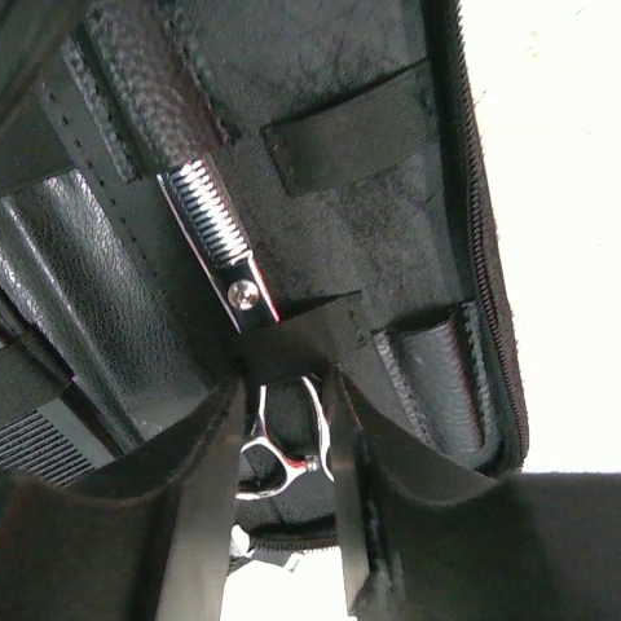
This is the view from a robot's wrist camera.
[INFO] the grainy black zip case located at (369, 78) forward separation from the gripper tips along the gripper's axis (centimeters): 3.6
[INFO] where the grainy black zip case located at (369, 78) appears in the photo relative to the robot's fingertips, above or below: above
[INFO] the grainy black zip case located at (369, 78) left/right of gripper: right
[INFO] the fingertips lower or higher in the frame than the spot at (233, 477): higher
